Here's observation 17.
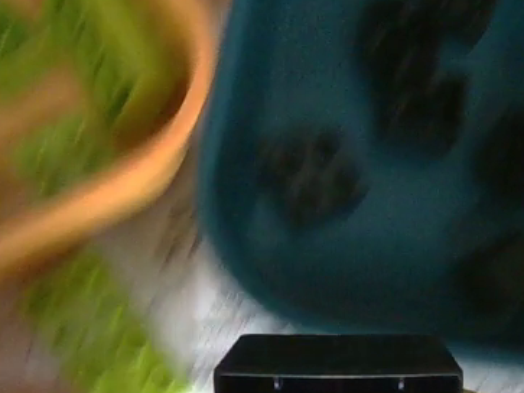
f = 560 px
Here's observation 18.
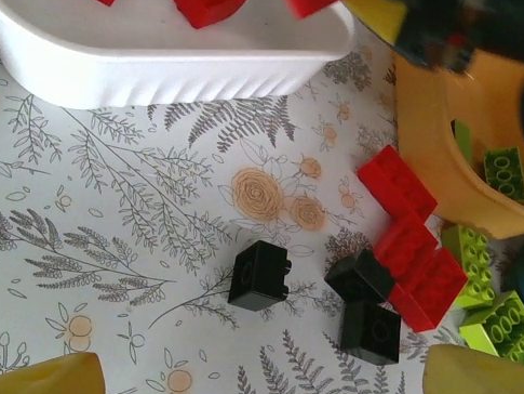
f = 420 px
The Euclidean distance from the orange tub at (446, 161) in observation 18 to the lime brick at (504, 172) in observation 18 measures 134 mm.
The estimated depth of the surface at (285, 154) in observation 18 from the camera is 318 mm.
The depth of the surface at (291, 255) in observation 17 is 230 mm.
